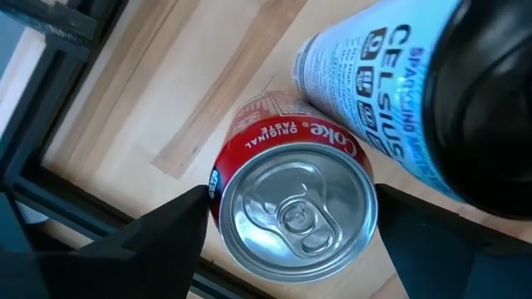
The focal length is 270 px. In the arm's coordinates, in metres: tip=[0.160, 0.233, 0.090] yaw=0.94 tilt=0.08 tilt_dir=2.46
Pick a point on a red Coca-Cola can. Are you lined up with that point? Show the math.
Red Coca-Cola can: at (290, 195)
Going straight down, the gripper lands at: (292, 198)
Gap right in the image: about -0.003 m
Gap up in the image: about 0.009 m
Image right, in the arm's axes = (cos(yaw), sin(yaw)) = (cos(0.94), sin(0.94)) = (0.590, 0.808)
Image up, in the arm's axes = (-sin(yaw), cos(yaw)) = (-0.808, 0.590)
Move = gap right * image right + gap up * image up = -0.003 * (0.590, 0.808) + 0.009 * (-0.808, 0.590) = (-0.009, 0.003) m
New position = tip + move = (0.160, 0.233) + (-0.009, 0.003) = (0.151, 0.236) m
Distance to move = sqrt((-0.009)^2 + 0.003^2) = 0.009 m
Lined up (within 0.02 m)? 0.009 < 0.02, so yes
